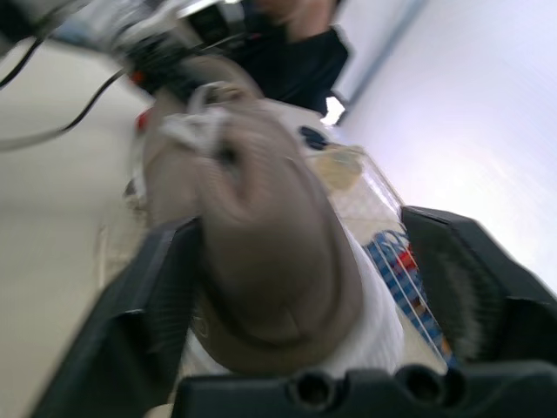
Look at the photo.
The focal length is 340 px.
The 3D distance between the surface at (534, 311) and the surface at (513, 166) comes to 83.4 centimetres.
From the camera's viewpoint, the farther of the surface at (534, 311) and the surface at (371, 87) is the surface at (371, 87).
The range offset of the surface at (513, 166) beyond the surface at (497, 312) is 67.3 centimetres.
The range from the camera to the surface at (456, 288) is 7.4 centimetres.
The surface at (318, 360) lies at roughly 9.1 centimetres from the camera.
The estimated depth of the surface at (439, 222) from the camera is 8.2 centimetres.
